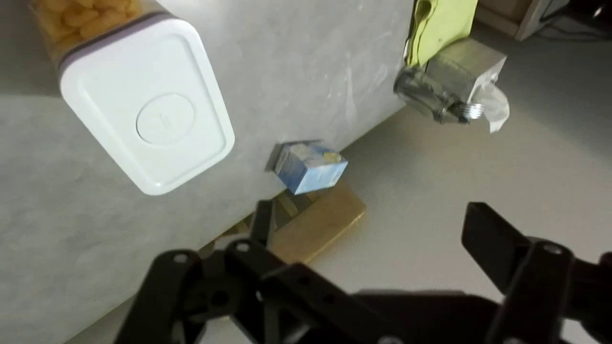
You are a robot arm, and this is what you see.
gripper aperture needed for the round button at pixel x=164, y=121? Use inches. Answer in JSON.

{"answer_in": 2}

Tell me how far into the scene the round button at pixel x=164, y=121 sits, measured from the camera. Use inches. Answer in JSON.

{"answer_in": 12}

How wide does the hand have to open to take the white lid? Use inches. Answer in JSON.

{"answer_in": 4}

